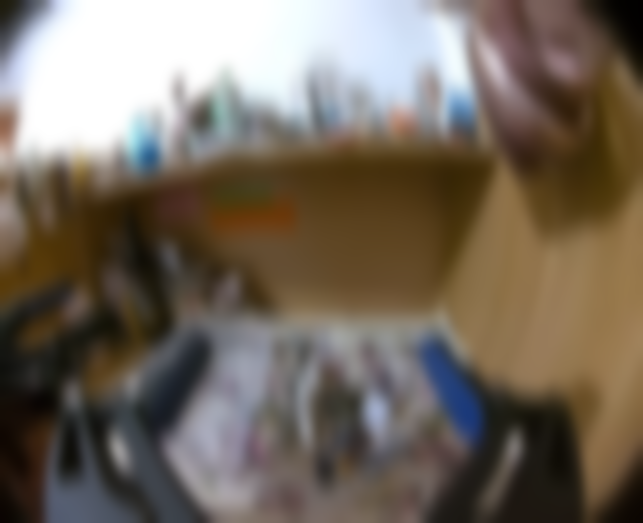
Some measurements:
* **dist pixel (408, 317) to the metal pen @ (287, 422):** 37.2 centimetres.
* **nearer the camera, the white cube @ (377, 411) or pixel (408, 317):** The white cube @ (377, 411).
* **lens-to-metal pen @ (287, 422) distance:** 27.2 centimetres.
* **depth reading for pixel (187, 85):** 45.6 centimetres.
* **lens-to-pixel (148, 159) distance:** 33.1 centimetres.
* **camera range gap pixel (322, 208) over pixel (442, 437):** 27.4 centimetres.
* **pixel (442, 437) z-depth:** 22.5 centimetres.
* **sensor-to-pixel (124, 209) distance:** 50.1 centimetres.
